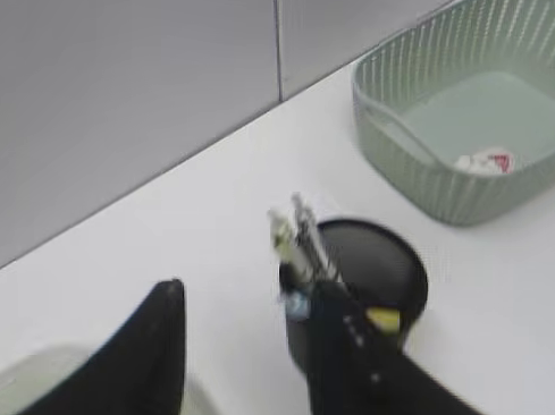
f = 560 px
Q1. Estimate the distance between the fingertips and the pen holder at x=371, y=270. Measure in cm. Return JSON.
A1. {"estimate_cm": 22.9}

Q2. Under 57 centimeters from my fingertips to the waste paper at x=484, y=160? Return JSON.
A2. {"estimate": true}

